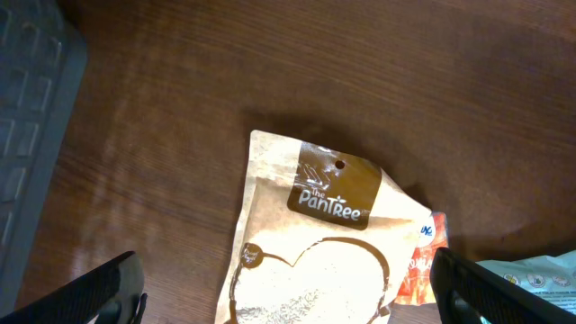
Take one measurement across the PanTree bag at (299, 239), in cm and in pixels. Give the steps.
Real size ≈ 15.2 cm
Edge pixels: (236, 227), (409, 261)
Size in pixels = √((409 − 236)² + (261 − 227)²) = 176 px
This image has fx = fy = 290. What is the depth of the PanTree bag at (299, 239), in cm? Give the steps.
Depth = focal length × real size / size in pixels = 290 × 15.2 / 176 = 25.0 cm
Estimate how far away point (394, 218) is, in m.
0.243
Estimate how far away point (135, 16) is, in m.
0.284
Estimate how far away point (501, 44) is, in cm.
27.5
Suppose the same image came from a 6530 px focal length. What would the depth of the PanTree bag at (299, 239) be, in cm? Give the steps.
Depth = focal length × real size / size in pixels = 6530 × 15.2 / 176 = 564.0 cm
